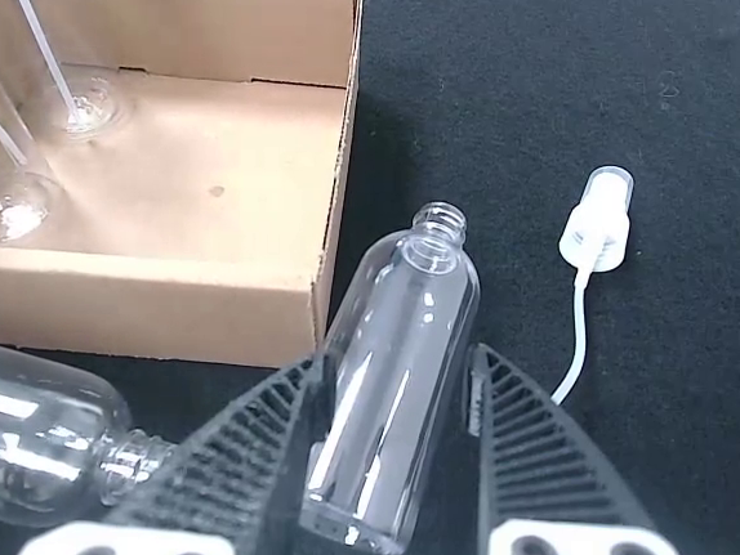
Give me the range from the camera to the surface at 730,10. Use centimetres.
Approx. 32.6 centimetres.
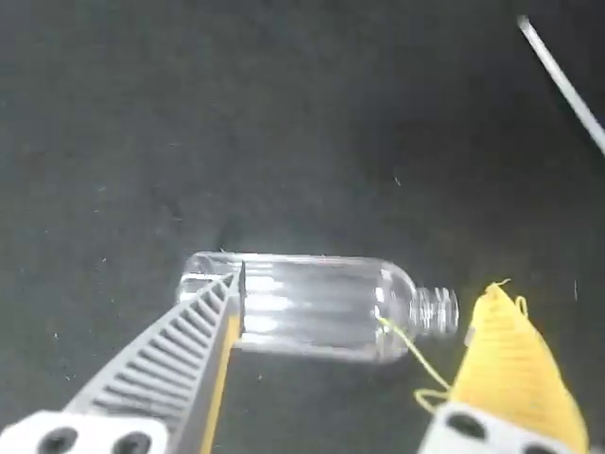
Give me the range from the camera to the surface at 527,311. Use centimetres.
Approx. 18.5 centimetres.
